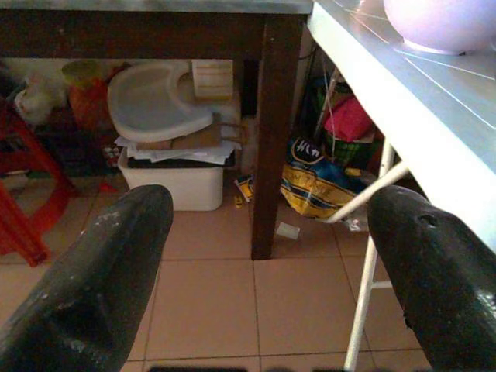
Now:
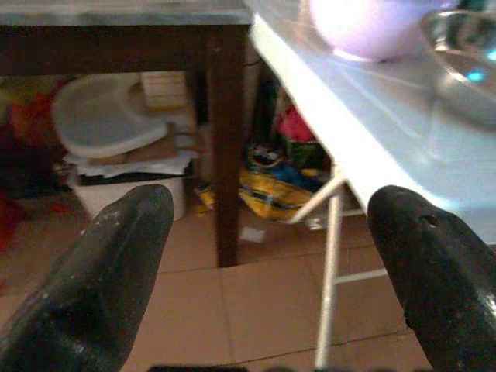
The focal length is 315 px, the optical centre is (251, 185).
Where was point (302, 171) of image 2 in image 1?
[345, 170]
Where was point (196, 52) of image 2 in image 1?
[252, 41]
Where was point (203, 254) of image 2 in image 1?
[238, 245]
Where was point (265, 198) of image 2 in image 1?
[304, 194]
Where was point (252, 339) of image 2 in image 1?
[280, 334]
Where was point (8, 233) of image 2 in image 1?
[61, 207]
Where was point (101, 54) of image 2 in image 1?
[161, 40]
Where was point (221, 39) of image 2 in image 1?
[278, 28]
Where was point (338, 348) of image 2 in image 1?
[368, 355]
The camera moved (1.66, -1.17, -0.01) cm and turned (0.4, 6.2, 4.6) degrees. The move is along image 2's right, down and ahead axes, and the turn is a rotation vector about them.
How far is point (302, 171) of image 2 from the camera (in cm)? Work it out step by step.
Match in image 1: (345, 170)
Lens distortion: small
With the camera's turn undone = (345, 170) rotated by (-0.4, -6.2, -4.6) degrees = (308, 167)
Shift in x = 308 − 302 = 6 px, too small to triangulate
Estimated depth ≈ 89.5 cm
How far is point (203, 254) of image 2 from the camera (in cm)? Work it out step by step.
Match in image 1: (238, 245)
Lens distortion: small
With the camera's turn undone = (238, 245) rotated by (-0.4, -6.2, -4.6) degrees = (209, 250)
Shift in x = 209 − 203 = 6 px, too small to triangulate
Estimated depth ≈ 91.8 cm
